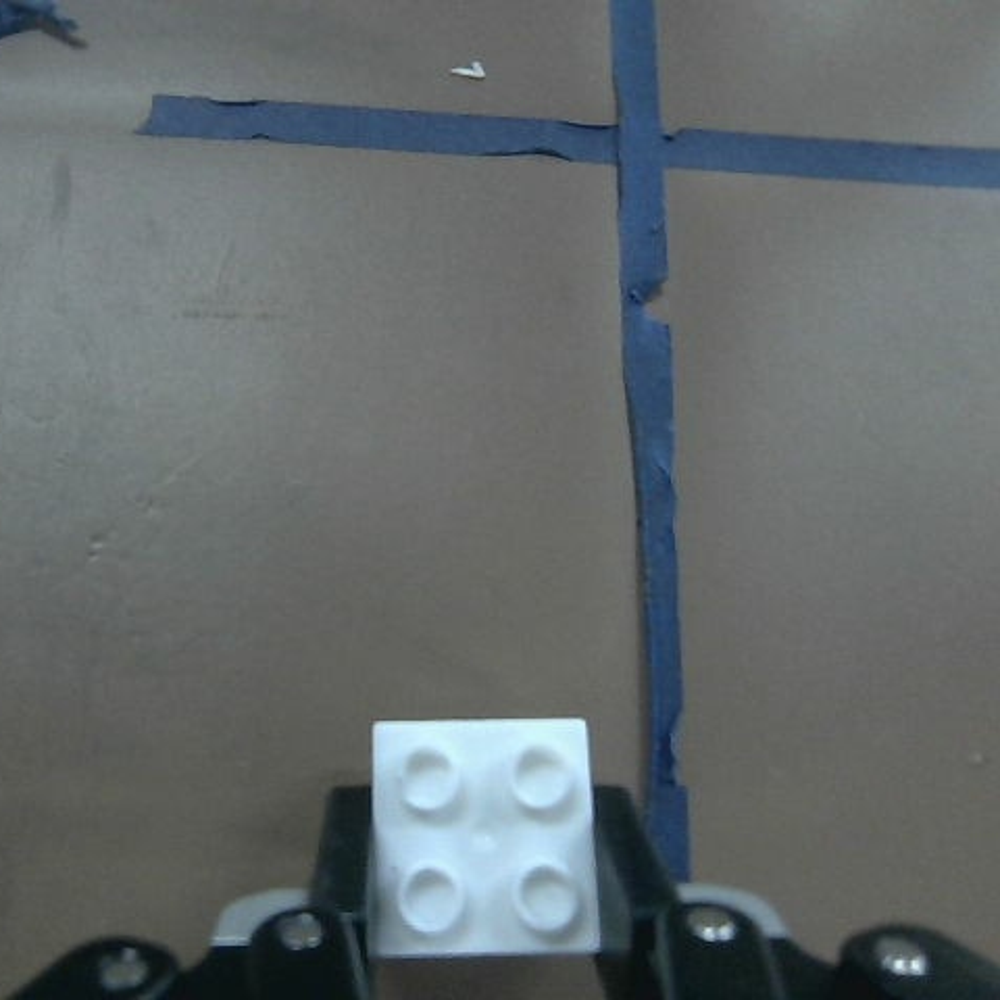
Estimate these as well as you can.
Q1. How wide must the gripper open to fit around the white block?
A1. approximately 1.2 inches

